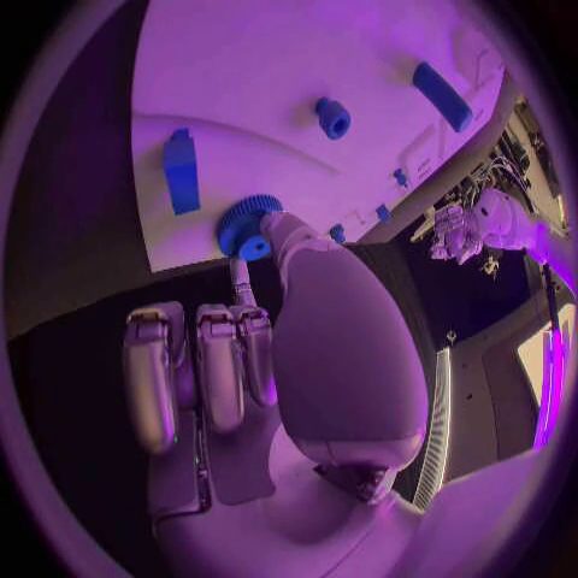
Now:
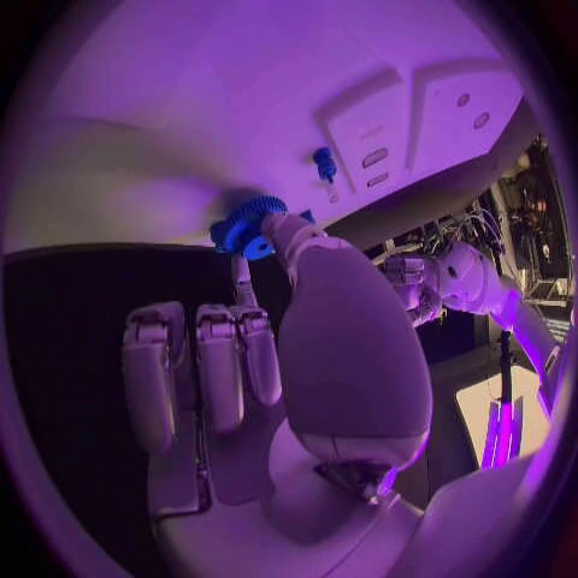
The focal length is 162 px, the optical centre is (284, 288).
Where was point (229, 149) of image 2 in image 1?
[361, 181]
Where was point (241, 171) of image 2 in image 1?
[361, 191]
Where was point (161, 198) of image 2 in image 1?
[319, 212]
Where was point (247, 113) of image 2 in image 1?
[374, 164]
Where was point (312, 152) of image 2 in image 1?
[393, 172]
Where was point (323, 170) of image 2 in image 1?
[400, 181]
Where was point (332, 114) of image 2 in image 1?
[406, 155]
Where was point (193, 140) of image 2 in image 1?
[350, 179]
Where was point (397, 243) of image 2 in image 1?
[437, 206]
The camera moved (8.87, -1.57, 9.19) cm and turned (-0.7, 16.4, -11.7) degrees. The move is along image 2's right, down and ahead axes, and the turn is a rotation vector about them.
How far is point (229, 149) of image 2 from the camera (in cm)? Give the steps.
In image 1: (361, 181)
Lens distortion: too large to triangulate
Depth by eye ~ 7.9 cm
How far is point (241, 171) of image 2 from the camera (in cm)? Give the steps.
In image 1: (361, 191)
Lens distortion: too large to triangulate
Depth by eye ~ 9.9 cm
